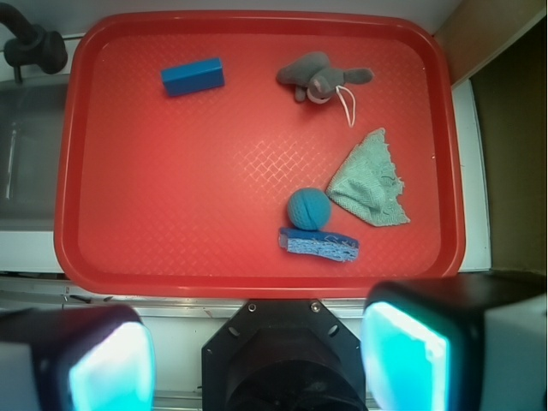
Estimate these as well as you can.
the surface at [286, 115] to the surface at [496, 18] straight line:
211 mm
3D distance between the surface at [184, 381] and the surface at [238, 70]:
323 mm
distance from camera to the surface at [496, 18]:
219 mm
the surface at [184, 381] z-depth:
269 mm
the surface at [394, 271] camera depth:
281 mm
